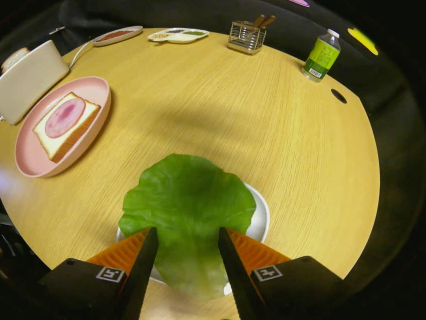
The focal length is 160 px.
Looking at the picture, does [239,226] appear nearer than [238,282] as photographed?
No

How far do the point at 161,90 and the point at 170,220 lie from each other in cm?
22.5

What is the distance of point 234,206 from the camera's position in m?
0.150

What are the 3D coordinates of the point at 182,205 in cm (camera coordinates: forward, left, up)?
(14.5, 2.7, -4.8)

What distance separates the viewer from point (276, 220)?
6.64 inches

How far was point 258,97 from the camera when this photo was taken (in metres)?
0.244

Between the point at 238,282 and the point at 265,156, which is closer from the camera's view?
the point at 238,282

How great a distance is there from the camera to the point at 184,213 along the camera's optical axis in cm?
14.2

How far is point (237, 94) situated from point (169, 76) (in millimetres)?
128

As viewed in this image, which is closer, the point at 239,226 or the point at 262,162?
the point at 239,226

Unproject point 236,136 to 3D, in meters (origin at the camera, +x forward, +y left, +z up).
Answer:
(0.209, -0.030, 0.034)

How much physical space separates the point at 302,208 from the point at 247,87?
0.757ft

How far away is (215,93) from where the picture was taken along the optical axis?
240 millimetres

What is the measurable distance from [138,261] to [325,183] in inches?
9.51

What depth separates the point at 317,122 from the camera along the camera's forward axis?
9.38 inches

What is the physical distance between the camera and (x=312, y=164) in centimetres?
20.3

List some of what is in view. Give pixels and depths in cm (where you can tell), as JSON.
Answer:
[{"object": "white tray", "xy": [261, 219], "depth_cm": 16.1}, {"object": "lettuce leaf", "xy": [186, 204], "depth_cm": 14.6}, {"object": "pink plate", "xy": [31, 158]}]

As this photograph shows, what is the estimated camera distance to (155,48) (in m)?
0.310
